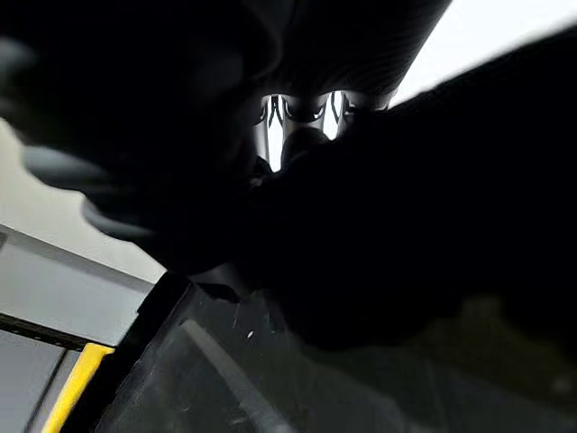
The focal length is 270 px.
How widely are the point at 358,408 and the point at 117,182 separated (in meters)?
0.113

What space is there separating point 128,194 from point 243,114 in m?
0.032

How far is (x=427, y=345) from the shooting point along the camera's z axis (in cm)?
10.9

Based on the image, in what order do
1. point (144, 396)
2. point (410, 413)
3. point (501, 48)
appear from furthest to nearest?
1. point (144, 396)
2. point (501, 48)
3. point (410, 413)

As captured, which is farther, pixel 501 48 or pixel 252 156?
pixel 501 48

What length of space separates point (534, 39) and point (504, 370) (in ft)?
0.405

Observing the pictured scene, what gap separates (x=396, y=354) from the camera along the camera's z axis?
0.114m

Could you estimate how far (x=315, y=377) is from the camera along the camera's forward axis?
0.112 meters

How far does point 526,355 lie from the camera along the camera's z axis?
8.5cm

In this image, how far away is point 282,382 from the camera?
11.8 cm

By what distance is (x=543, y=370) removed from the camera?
0.080 meters

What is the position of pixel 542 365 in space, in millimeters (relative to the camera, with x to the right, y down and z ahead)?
(80, 43, 81)

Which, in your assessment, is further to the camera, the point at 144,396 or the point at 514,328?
the point at 144,396

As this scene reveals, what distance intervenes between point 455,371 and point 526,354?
24 mm

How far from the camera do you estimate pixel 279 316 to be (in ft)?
0.450

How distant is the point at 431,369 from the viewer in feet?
0.346

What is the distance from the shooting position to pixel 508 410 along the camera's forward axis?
0.279 ft

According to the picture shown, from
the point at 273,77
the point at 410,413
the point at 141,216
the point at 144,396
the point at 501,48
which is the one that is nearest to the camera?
the point at 141,216

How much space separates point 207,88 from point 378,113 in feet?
0.282

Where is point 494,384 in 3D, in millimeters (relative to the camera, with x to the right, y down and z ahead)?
(72, 53, 90)

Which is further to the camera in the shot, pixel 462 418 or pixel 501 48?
pixel 501 48

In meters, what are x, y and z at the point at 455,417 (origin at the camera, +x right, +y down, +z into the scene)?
(0.063, 0.068, 0.096)

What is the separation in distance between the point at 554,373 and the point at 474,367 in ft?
0.074
